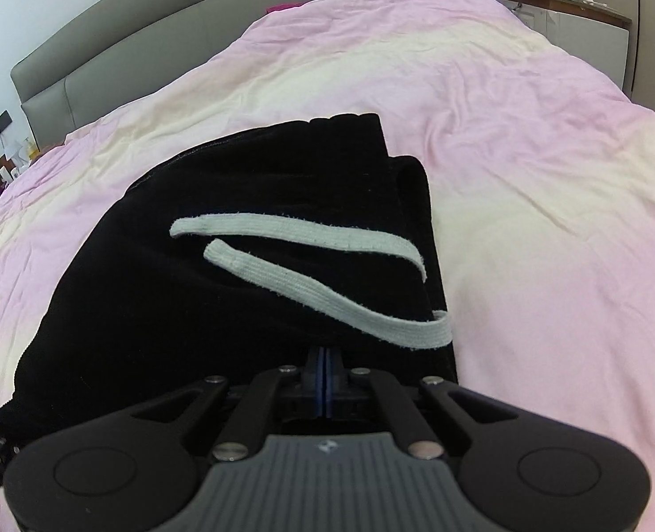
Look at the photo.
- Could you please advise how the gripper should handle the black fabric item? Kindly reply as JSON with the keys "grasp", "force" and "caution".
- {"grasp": "pinch a folded edge of the fabric", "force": "gentle but firm", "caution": "avoid snagging the loose cords or picking up the bedding underneath"}
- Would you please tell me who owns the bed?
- The photo can't show that.
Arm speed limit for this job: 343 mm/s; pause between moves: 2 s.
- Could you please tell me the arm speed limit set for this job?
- 343 mm/s
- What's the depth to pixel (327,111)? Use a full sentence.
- The distance from the camera to pixel (327,111) is 15.1 inches.
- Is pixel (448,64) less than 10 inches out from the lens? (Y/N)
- N
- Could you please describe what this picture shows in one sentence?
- A folded black garment with pale drawstrings lies on a bed with pink and cream bedding, with a grey headboard behind it and a dark gripper in the foreground.
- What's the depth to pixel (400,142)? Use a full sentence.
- The distance between the lens and pixel (400,142) is 12.1 inches.
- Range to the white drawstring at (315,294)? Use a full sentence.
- From the lens, the white drawstring at (315,294) is about 5.5 inches away.
